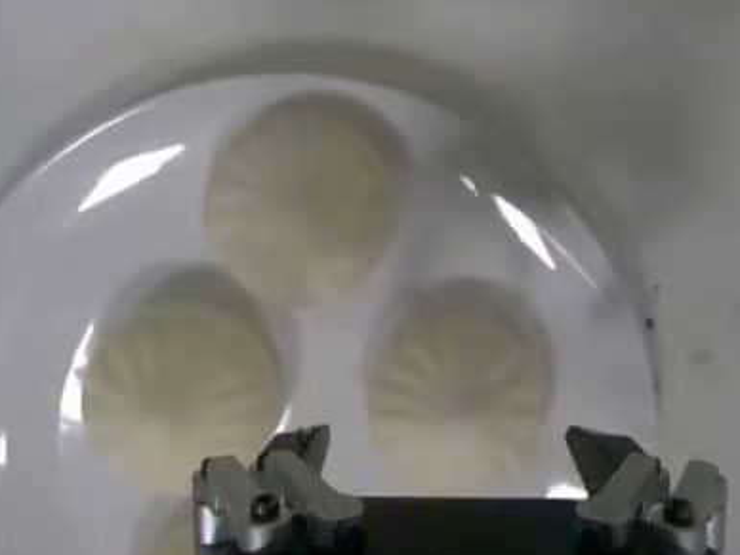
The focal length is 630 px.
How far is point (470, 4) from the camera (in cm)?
28.2
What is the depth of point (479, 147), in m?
0.264
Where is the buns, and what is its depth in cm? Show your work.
Position in the image: (304, 195)
Opposite edges: (243, 283), (369, 108)
Size in pixels = sqrt((369 - 243)^2 + (283 - 108)^2) = 216 px
True size ≈ 9.2 cm
Distance = focal length * true size / size in pixels = 630 * 9.2 / 216 = 26.8 cm
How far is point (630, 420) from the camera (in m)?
0.283
